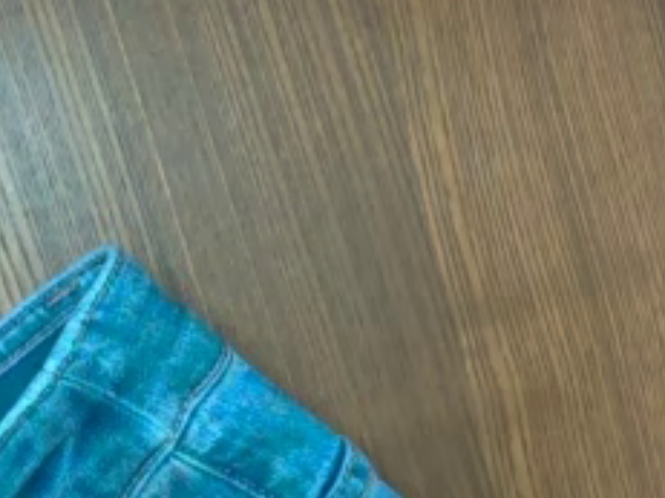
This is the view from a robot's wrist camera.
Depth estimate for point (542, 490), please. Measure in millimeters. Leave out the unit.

285

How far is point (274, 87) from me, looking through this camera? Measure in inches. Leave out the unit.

10.4

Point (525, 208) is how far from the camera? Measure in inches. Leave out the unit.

11.6

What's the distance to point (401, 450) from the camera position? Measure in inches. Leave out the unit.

10.4

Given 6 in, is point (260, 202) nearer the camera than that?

Nope

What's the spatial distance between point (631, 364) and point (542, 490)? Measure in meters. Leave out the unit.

0.053

